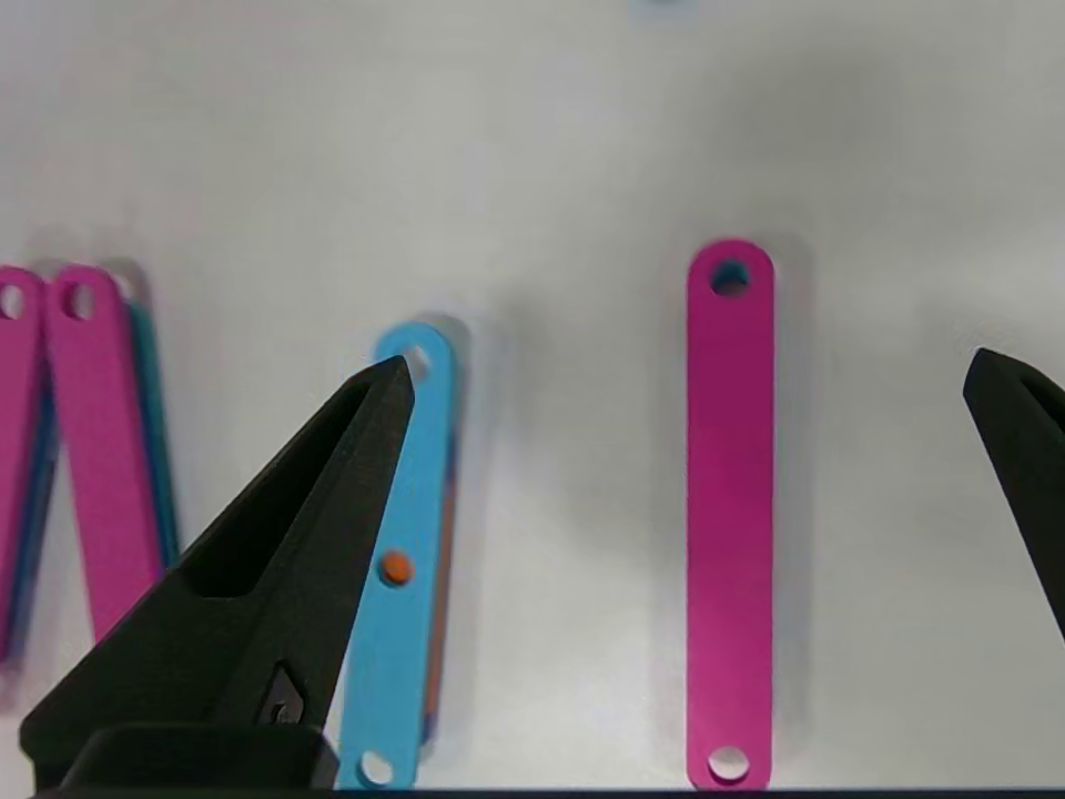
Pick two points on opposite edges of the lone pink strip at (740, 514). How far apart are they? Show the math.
True size ≈ 1.9 cm
Edge pixels: (687, 514), (772, 514)
Size in pixels = 772 - 687 = 85 px
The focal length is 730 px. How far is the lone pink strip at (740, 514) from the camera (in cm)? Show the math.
Distance = focal length * true size / size in pixels = 730 * 1.9 / 85 = 16.3 cm
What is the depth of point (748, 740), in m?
0.165
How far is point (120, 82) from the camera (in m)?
0.192
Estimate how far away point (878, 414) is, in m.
0.171
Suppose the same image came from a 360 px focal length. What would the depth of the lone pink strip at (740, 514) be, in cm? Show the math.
Distance = focal length * true size / size in pixels = 360 * 1.9 / 85 = 8.0 cm
